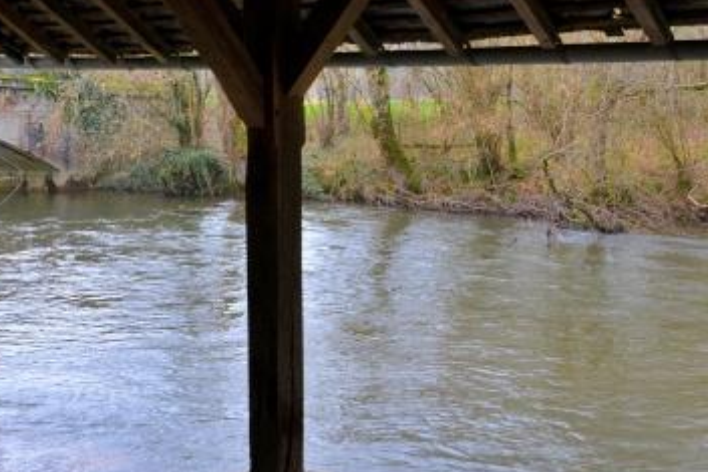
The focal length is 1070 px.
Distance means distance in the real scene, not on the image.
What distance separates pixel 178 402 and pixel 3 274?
5.65 m

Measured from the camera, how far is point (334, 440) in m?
7.06

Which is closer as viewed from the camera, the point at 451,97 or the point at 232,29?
the point at 232,29

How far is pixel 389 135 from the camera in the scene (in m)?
19.7

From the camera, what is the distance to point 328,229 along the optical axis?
1638cm

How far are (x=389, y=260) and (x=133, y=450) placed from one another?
738 cm

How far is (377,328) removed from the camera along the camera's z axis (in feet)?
33.8

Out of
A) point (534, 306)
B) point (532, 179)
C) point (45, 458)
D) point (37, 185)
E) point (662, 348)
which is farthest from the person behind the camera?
point (37, 185)

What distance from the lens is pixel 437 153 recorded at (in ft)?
64.2

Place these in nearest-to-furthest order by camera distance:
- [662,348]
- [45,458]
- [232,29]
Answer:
1. [232,29]
2. [45,458]
3. [662,348]

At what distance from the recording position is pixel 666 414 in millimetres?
7657

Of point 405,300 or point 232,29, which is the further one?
point 405,300

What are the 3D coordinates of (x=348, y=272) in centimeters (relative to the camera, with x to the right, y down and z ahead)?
(-6, 44, 1299)

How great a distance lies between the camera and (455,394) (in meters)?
8.13

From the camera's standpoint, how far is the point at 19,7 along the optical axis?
20.4 ft

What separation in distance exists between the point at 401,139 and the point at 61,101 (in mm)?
6436

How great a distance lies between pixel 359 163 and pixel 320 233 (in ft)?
13.1

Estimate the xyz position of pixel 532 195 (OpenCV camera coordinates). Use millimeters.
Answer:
(2940, -666, 17594)

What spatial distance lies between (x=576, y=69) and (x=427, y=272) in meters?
5.31

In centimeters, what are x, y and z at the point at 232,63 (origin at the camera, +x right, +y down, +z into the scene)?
(-36, -51, 312)

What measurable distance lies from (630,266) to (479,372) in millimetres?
5053

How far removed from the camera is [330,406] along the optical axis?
25.6 ft

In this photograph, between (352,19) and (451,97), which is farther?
(451,97)
